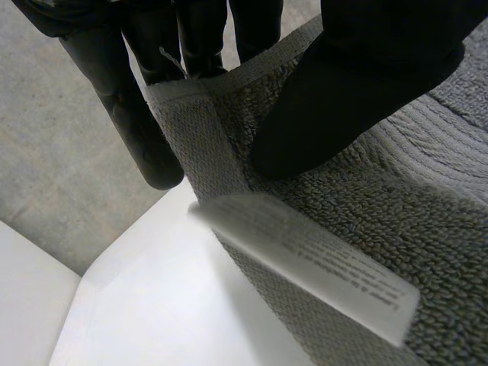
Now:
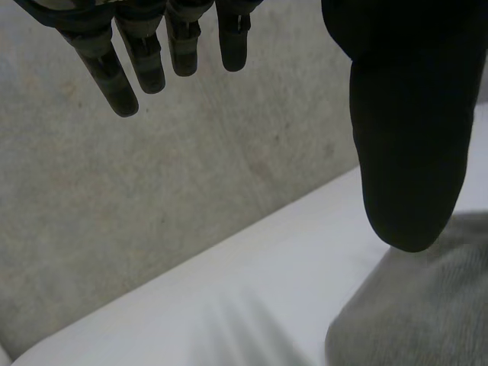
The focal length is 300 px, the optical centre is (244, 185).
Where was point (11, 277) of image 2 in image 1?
[43, 192]
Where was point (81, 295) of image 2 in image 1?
[127, 196]
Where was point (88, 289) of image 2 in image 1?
[132, 188]
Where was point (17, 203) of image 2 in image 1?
[10, 102]
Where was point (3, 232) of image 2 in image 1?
[10, 141]
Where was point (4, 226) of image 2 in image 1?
[8, 134]
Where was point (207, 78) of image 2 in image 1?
out of view
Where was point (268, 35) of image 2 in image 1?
out of view
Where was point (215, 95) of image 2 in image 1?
out of view
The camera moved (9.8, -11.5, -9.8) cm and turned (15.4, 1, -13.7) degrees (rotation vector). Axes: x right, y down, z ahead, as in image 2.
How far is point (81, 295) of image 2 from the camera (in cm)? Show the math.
In image 1: (127, 196)
Lens distortion: small
With the camera's turn undone = (127, 196) rotated by (-15.4, -1, 13.7) degrees = (108, 248)
Disparity in y = 248 - 295 = -47 px
Pixels from centre = 248 - 185 = 63 px
Depth = (focal length · move down - pixels from centre · move ahead) / disparity = (300 · (-11.5) - 63 · (-9.8)) / (-47) = (-3450 - (-617.4)) / (-47) = -2832.6 / (-47) = 60.3 cm
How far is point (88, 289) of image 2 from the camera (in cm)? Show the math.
In image 1: (132, 188)
Lens distortion: small
With the camera's turn undone = (132, 188) rotated by (-15.4, -1, 13.7) degrees = (116, 241)
Disparity in y = 241 - 289 = -48 px
Pixels from centre = 241 - 185 = 56 px
Depth = (focal length · move down - pixels from centre · move ahead) / disparity = (300 · (-11.5) - 56 · (-9.8)) / (-48) = (-3450 - (-548.8)) / (-48) = -2901.2 / (-48) = 60.4 cm
